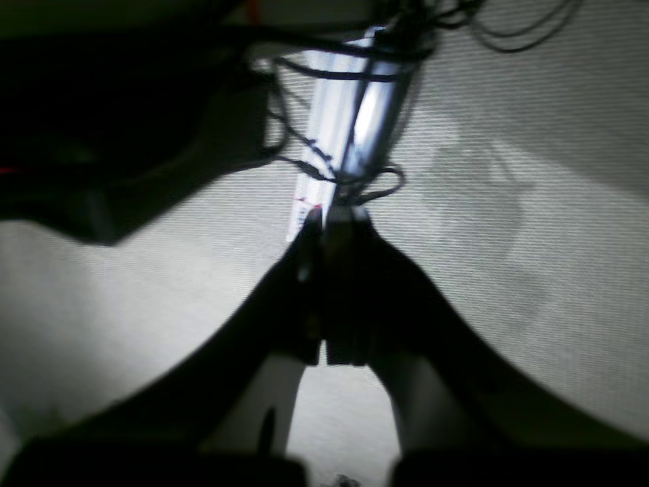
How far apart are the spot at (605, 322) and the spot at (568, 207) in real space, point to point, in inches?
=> Approx. 7.8 in
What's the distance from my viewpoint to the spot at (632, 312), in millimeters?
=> Approx. 502 mm
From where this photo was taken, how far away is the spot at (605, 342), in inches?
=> Approx. 21.2 in
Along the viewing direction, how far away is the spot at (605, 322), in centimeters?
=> Approx. 52.2 cm
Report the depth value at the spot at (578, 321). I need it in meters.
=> Approx. 0.535 m
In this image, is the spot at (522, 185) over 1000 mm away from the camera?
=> No
